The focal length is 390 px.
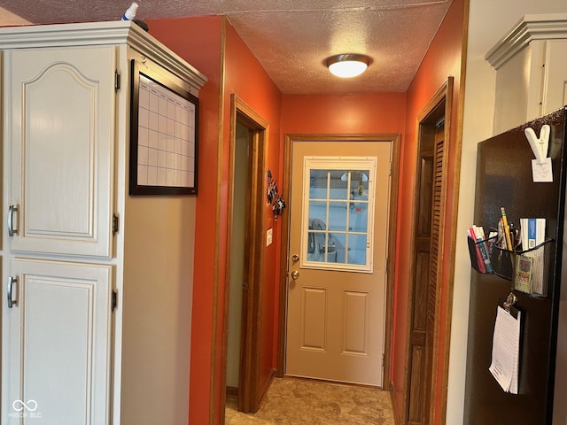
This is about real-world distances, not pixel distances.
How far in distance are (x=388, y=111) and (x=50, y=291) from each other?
8.56 feet

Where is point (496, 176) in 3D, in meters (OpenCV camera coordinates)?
(0.70, -0.12, 1.29)

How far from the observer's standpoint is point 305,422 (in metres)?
2.74

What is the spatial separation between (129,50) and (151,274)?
2.77 feet

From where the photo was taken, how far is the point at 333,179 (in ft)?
10.6

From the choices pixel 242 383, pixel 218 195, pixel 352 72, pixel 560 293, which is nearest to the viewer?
pixel 560 293

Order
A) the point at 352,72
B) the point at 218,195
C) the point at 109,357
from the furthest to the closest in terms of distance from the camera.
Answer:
the point at 352,72, the point at 218,195, the point at 109,357

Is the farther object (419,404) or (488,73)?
(419,404)

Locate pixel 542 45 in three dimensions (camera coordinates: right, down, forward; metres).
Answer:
(0.80, -0.51, 1.21)

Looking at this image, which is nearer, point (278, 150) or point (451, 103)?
point (451, 103)

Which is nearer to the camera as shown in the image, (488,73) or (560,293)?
(560,293)

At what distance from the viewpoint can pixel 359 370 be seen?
10.8 ft

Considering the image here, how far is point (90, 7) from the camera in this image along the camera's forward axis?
1.85m

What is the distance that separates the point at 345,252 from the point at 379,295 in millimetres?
440

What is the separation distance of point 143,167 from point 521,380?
139 centimetres

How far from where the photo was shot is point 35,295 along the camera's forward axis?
1493 millimetres

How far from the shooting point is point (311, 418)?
9.17ft

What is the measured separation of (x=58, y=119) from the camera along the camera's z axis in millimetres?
1421

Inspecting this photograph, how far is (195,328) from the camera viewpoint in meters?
1.96

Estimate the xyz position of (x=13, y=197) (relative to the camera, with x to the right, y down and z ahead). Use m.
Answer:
(-1.02, -0.06, 1.49)

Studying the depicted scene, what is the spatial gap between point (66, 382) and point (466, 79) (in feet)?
6.22

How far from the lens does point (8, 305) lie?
1516 millimetres

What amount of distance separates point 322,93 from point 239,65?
1203 mm
